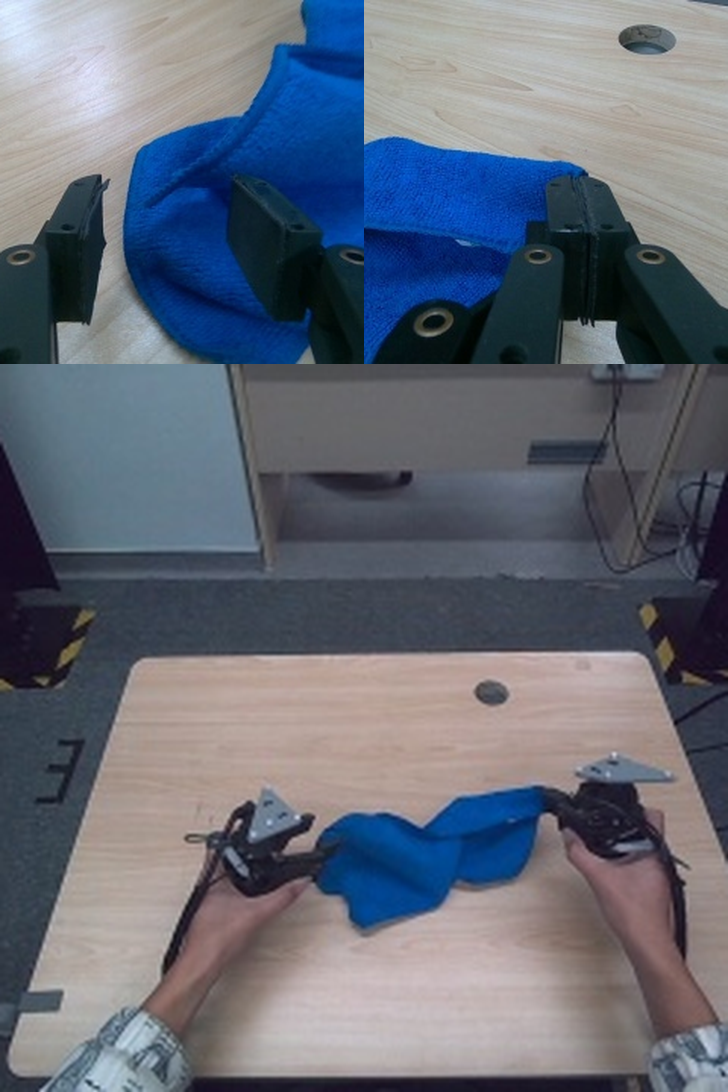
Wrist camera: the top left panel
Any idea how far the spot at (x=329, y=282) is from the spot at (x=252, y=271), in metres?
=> 0.025 metres
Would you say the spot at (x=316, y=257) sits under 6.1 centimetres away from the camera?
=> no
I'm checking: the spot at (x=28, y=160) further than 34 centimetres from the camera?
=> no
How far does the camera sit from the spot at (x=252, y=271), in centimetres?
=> 9.1 centimetres
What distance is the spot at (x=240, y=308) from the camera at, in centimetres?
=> 12.8 centimetres
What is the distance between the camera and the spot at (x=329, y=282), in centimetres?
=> 6.8 centimetres
